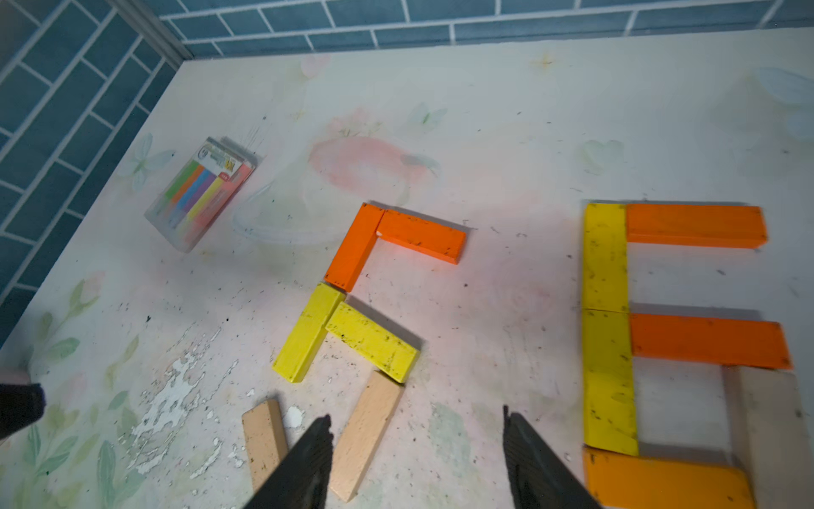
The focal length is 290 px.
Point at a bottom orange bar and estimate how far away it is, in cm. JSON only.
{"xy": [722, 342], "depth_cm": 19.8}
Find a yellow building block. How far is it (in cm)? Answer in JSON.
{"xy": [603, 251], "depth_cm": 23.7}
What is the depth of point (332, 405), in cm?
26.5
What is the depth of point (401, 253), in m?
0.30
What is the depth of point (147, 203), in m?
0.44
